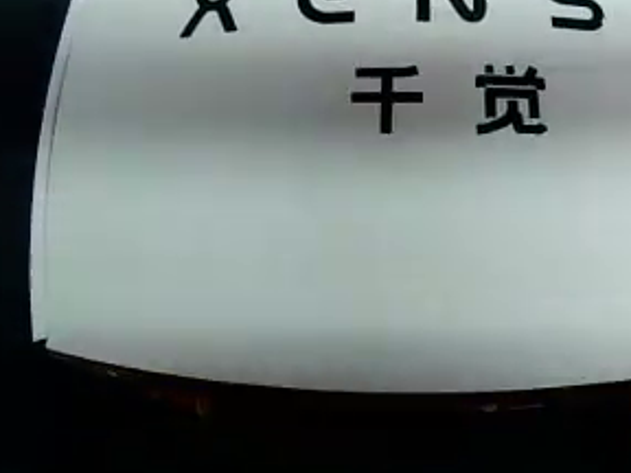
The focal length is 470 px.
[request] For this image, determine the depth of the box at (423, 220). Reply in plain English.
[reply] The camera is 74 mm from the box at (423, 220).
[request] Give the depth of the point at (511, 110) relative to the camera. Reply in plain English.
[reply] Around 72 mm.
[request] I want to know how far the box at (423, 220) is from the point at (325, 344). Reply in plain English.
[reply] Roughly 27 mm in a straight line.
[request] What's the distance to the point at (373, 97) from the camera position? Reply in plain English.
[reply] Roughly 77 mm.
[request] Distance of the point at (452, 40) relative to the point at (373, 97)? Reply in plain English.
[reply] ~18 mm
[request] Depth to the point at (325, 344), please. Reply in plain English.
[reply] That's 76 mm.
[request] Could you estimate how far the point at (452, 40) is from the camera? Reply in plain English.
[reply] Approximately 75 mm.
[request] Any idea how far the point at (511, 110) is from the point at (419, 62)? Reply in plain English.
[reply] I get 18 mm.
